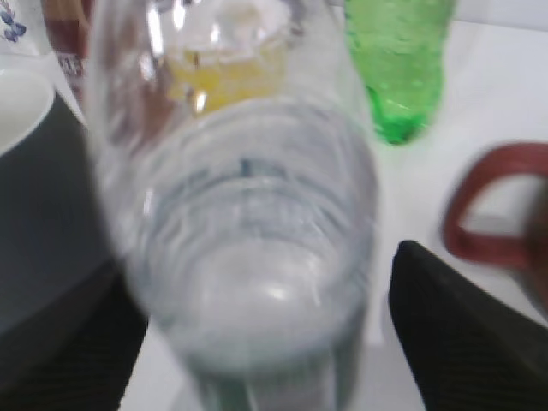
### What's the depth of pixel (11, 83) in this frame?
162 mm.

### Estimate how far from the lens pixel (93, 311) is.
85 mm.

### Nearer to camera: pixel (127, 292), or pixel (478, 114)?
Pixel (127, 292).

